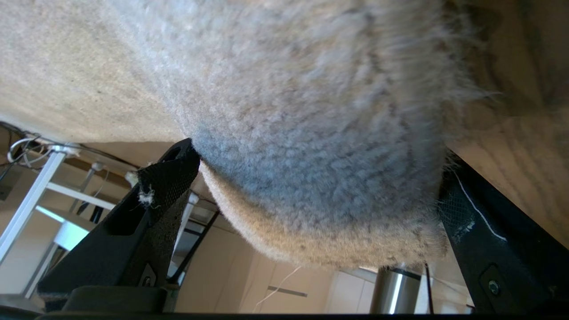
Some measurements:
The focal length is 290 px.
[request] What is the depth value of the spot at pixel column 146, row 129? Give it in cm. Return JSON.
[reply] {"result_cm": 41}
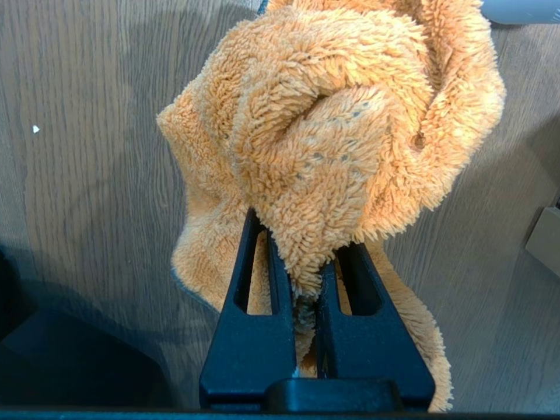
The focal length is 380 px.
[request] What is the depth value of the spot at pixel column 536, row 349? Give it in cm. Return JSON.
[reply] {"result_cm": 51}
